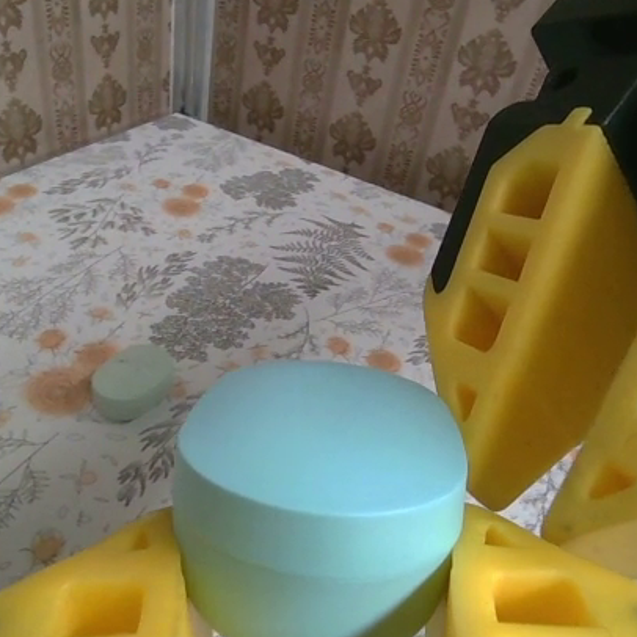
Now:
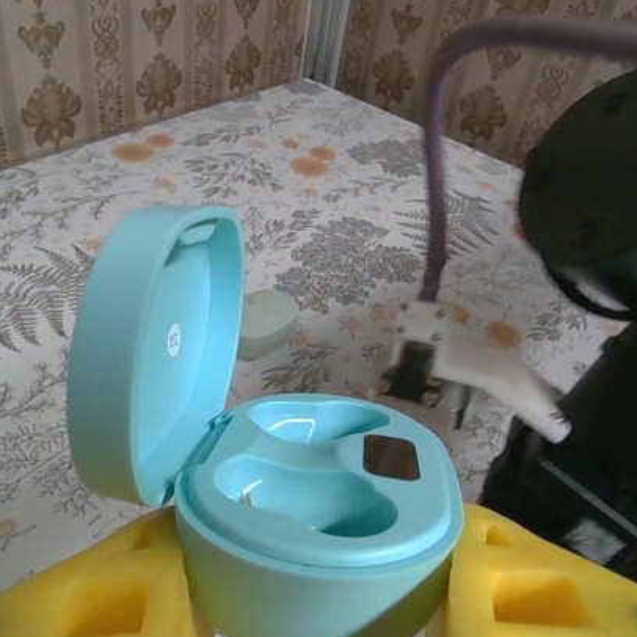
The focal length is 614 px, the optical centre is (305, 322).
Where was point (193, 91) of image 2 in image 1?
[56, 135]
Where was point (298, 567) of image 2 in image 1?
moved
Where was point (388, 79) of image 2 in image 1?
[258, 109]
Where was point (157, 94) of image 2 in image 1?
[16, 141]
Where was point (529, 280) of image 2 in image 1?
[406, 302]
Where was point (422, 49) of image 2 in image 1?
[288, 79]
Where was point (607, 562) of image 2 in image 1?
hidden
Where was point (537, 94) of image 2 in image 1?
[400, 119]
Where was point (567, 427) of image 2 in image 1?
hidden
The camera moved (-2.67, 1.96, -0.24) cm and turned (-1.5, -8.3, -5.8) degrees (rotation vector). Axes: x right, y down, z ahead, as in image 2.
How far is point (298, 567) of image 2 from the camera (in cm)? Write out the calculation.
In image 1: it moved, so can't triangulate
Estimated depth ≈ 6.8 cm
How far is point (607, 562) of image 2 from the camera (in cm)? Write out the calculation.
In image 1: hidden, so can't triangulate
Estimated depth ≈ 19.7 cm
